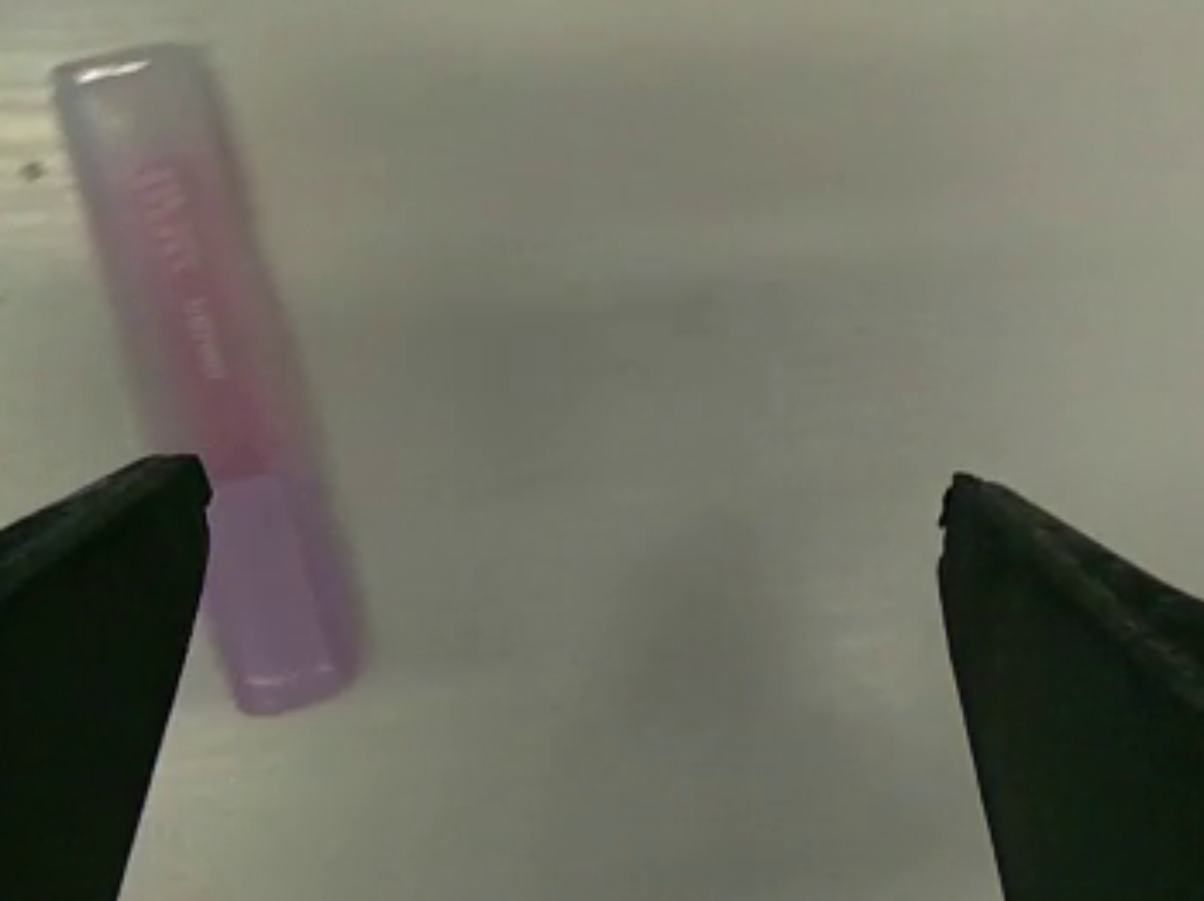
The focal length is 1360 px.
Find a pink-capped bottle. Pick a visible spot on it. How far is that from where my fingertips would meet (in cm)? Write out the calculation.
Where the fingertips would meet: at (563, 501), depth ≈ 14.9 cm
Pink-capped bottle: at (194, 300), depth ≈ 23.2 cm
Forward = object depth − fingertip depth = 23.2 − 14.9 = 8.3 cm
Right of the fingertips ≈ -6.7 cm
Down from the fingertips ≈ -2.5 cm
Total distance = √(forward² + right² + down²) = √(8.3² + (-6.7)² + (-2.5)²) = 11.0 cm
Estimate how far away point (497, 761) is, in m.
0.27
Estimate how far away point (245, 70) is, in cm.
23.8
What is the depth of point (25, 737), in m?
0.11
